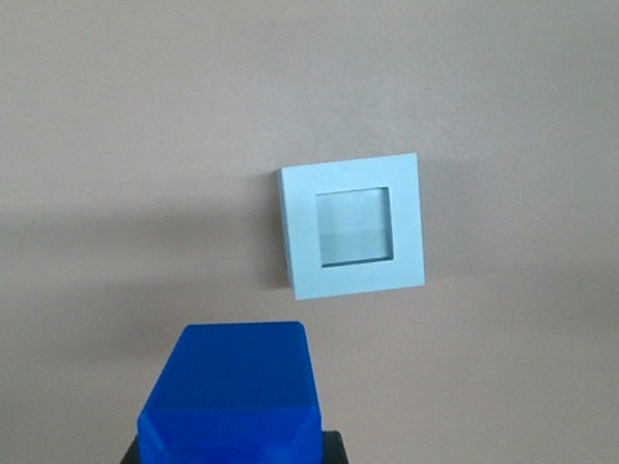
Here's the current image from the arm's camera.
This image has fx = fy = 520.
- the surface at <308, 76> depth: 41 centimeters
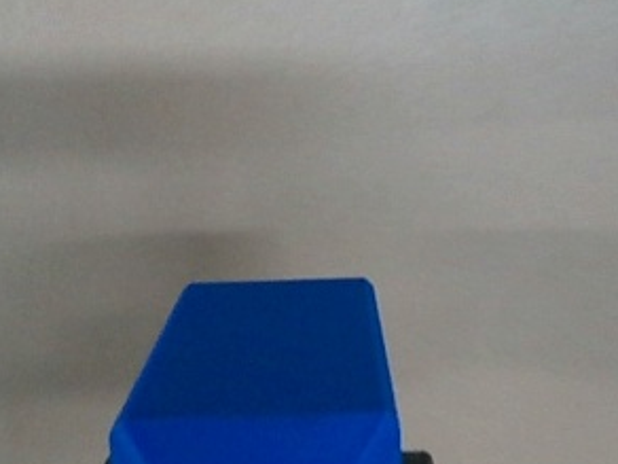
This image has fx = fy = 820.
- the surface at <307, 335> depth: 16 centimeters
